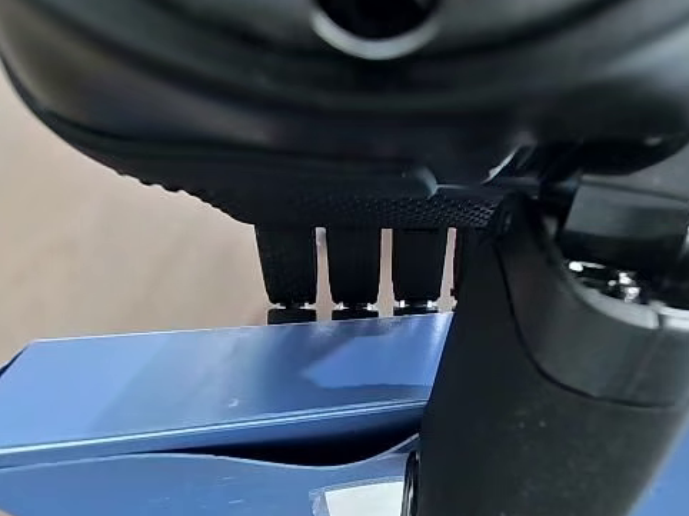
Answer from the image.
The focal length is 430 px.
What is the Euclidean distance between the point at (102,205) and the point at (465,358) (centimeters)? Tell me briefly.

The estimated distance from the point at (465,358) to the point at (102,205) is 32.9cm.

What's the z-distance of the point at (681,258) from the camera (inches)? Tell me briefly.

Relative to the camera, the point at (681,258) sits at a depth of 2.2in.

